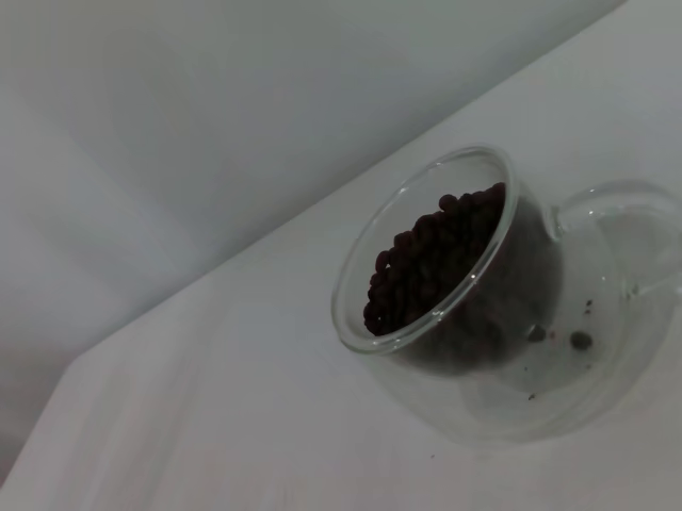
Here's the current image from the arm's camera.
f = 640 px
Question: what is distance of the beans @ 437,256 to the camera
Use a full sentence.
Answer: The distance from the camera to the beans @ 437,256 comes out to 23.9 cm.

Question: Please estimate how far the surface at 438,451 lies from the beans @ 437,256. Use a full sentence.
Answer: The straight-line distance between the surface at 438,451 and the beans @ 437,256 is 8.7 cm.

Question: Could you estimate how far the surface at 438,451 is from the camera? Use a full sentence.
Answer: The distance from the camera to the surface at 438,451 is 26.9 cm.

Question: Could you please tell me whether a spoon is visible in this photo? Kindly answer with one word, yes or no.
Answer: No

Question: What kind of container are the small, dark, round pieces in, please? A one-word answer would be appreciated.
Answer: Cup

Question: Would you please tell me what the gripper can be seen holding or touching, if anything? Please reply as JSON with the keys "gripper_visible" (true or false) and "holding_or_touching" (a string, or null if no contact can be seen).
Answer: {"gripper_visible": false, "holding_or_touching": null}

